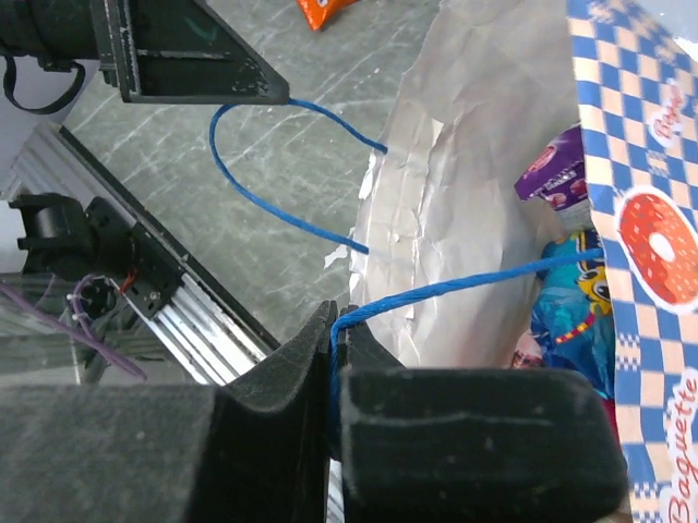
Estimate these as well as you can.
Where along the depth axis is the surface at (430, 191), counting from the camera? 31.4 cm
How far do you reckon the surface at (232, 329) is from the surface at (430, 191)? 32.3 cm
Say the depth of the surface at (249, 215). 53.7 cm
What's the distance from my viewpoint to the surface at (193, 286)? 54.9 cm
